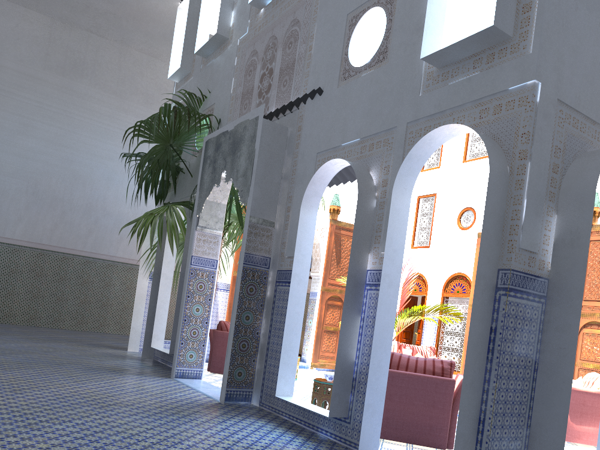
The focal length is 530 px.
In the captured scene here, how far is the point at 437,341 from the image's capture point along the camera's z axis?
28.1 ft

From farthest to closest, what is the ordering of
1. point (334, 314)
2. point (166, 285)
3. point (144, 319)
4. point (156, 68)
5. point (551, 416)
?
point (156, 68)
point (334, 314)
point (144, 319)
point (166, 285)
point (551, 416)

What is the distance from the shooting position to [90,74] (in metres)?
9.73

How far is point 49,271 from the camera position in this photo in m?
9.02

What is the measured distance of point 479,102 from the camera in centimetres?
283

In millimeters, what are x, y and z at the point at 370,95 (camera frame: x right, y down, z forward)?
(468, -842, 3646)

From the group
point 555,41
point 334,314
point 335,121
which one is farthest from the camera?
point 334,314

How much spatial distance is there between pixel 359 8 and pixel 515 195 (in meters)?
2.11

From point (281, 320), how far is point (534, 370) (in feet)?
6.56

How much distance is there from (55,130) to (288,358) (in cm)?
741

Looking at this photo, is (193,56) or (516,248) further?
(193,56)

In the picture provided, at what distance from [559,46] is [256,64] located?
127 inches

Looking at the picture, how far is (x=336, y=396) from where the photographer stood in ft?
10.1

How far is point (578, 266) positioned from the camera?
2.47 metres

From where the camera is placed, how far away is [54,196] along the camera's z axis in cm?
919

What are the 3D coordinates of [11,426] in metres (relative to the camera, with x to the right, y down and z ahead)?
(-1.48, 1.03, 2.57)

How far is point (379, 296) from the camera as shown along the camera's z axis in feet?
9.58

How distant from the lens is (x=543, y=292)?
2.55 meters

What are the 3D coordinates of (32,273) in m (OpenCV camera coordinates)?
(-4.53, 0.82, 8.87)

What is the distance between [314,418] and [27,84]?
8211 millimetres

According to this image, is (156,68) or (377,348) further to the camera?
(156,68)

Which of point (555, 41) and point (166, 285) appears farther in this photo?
point (166, 285)

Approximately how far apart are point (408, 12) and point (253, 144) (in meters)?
1.53
